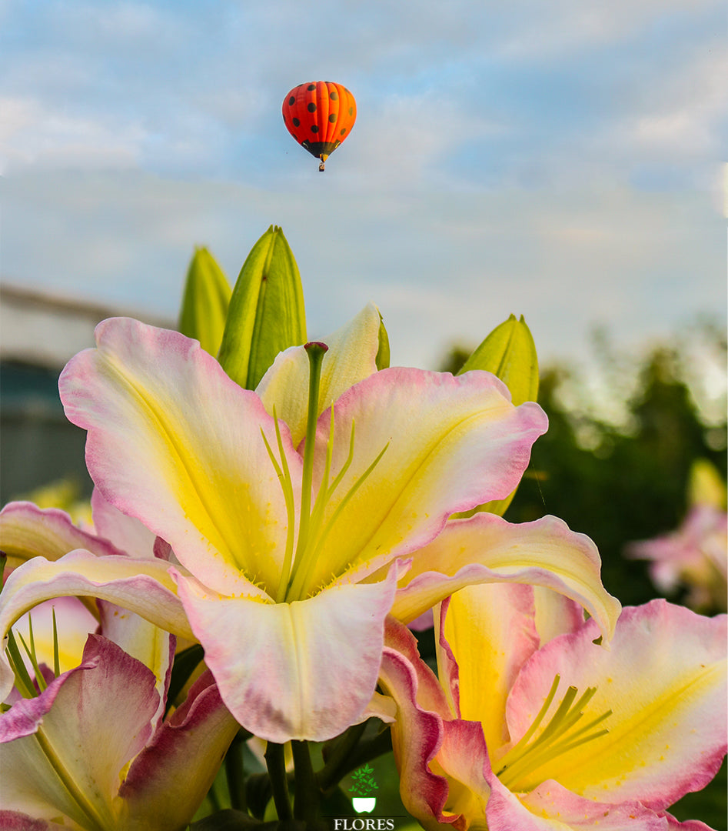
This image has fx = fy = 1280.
the lily petal near [181, 450] measured width: 6.1 centimetres
